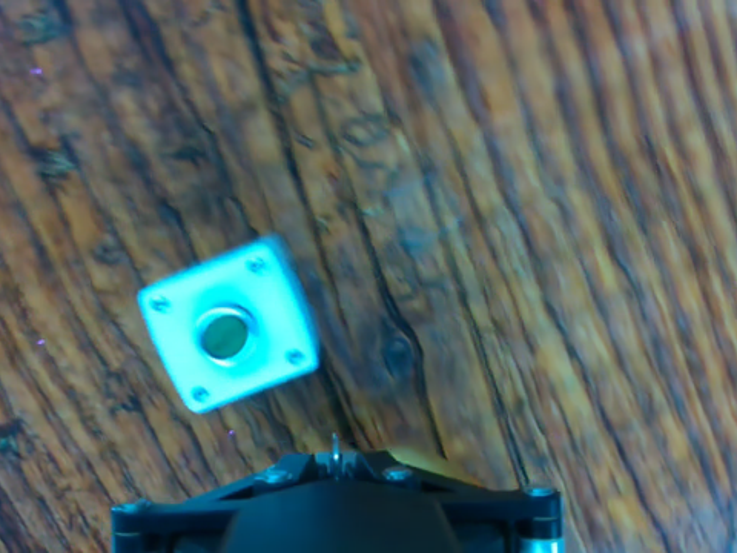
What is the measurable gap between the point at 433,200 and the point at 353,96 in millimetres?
78

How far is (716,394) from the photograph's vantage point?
450 mm

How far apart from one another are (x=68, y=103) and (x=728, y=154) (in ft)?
1.28

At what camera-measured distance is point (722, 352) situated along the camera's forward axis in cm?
44.6

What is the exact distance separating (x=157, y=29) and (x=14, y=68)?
0.09 metres

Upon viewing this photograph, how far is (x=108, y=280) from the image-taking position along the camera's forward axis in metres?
0.42

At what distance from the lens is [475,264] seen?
428 mm

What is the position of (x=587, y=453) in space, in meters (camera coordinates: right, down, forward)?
(0.140, 0.114, 0.450)

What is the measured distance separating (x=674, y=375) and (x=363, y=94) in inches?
10.27

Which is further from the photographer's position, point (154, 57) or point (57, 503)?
point (57, 503)

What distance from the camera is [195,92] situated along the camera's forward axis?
15.92 inches

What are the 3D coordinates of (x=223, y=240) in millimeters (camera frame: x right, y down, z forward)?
(-88, -22, 418)

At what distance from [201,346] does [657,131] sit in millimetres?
293

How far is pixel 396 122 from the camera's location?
1.352 ft

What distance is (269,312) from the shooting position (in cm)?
35.0

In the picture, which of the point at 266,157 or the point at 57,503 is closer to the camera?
the point at 266,157

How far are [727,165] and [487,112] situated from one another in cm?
14.8

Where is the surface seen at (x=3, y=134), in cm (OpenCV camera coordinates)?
(-21.4, -8.3, 40.2)

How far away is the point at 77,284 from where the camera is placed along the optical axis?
41.8 cm

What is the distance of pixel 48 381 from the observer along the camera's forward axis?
1.398 ft

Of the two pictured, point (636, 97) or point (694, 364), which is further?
point (694, 364)
